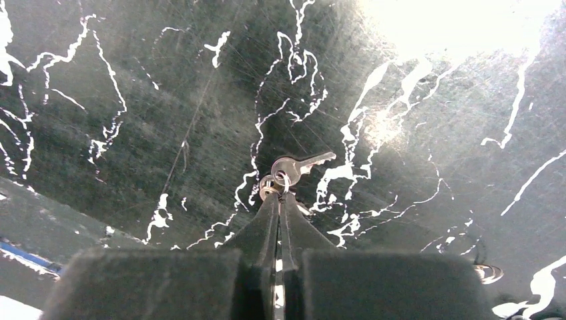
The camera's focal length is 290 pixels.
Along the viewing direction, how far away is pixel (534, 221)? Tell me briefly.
Looking through the camera, pixel (534, 221) is about 14.6 cm away.
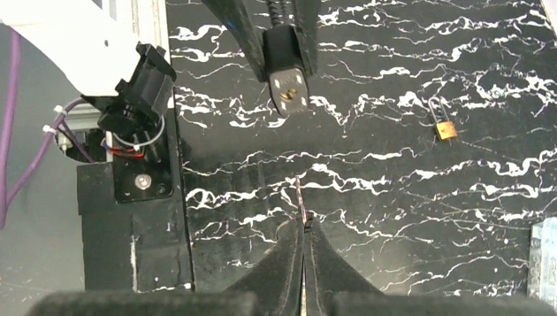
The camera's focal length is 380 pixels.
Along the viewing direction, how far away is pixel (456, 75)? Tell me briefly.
Looking through the camera, pixel (456, 75) is about 63.2 cm away.
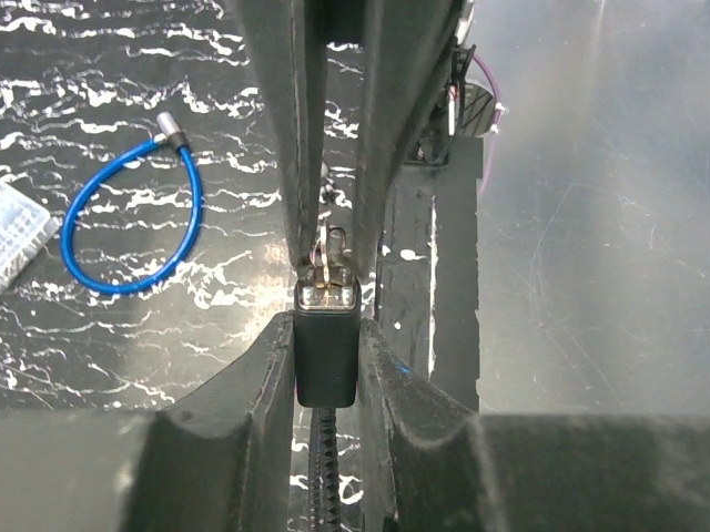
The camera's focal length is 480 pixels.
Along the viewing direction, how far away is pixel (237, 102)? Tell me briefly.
Looking through the camera, pixel (237, 102) is about 67.6 cm away.
